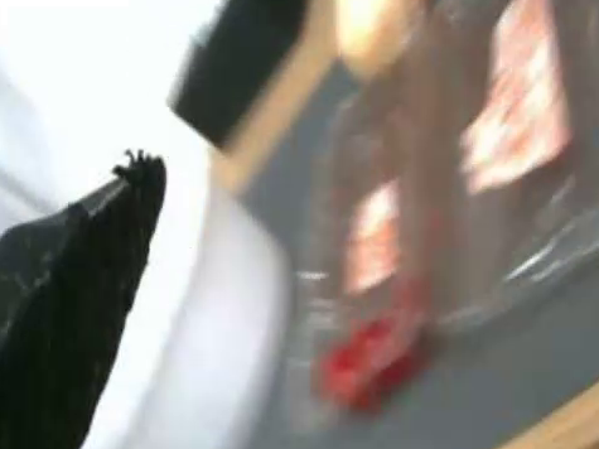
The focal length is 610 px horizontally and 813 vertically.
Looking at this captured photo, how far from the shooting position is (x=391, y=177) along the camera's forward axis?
0.392m

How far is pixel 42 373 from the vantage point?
0.090m

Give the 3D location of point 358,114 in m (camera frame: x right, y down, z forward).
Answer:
(0.047, -0.066, 0.481)

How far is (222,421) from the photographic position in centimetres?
45.0

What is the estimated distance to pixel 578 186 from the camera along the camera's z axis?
26.2 centimetres

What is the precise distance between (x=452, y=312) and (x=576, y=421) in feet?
0.299

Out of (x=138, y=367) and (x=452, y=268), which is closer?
(x=452, y=268)

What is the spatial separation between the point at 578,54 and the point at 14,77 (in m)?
0.986

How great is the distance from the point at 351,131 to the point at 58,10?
673 millimetres

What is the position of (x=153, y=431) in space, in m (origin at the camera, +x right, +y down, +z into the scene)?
(-0.095, 0.102, 0.427)

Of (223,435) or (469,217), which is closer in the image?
(469,217)

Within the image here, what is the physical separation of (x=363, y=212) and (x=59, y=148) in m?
0.870

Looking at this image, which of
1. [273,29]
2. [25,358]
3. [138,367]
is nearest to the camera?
[25,358]

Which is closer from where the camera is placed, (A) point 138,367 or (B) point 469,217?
(B) point 469,217

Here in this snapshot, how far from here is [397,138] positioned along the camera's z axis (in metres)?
0.411

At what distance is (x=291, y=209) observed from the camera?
55.4 centimetres

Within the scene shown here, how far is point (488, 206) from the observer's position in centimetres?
31.1

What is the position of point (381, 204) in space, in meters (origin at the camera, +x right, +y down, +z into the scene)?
(0.052, -0.010, 0.385)

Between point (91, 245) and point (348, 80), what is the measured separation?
482 mm

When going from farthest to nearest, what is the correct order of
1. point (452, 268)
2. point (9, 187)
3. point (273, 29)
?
1. point (9, 187)
2. point (273, 29)
3. point (452, 268)

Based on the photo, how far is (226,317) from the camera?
451 millimetres

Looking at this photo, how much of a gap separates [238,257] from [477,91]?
0.209m

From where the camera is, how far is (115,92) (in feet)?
3.431
